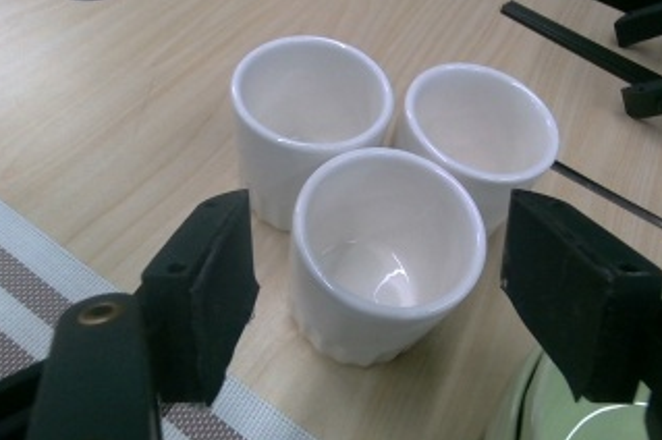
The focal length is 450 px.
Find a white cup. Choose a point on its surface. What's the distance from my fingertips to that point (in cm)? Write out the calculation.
Where the fingertips would meet: pixel (373, 222), depth ≈ 11.4 cm
White cup: pixel (310, 90), depth ≈ 20.4 cm
Forward = object depth - fingertip depth = 20.4 - 11.4 = 9.0 cm
Right of the fingertips ≈ -2.1 cm
Down from the fingertips ≈ -5.4 cm
Distance = √(forward² + right² + down²) = √(9.0² + (-2.1)² + (-5.4)²) = 10.7 cm
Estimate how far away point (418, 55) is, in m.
0.305
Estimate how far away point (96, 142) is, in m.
0.230
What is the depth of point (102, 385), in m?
0.053
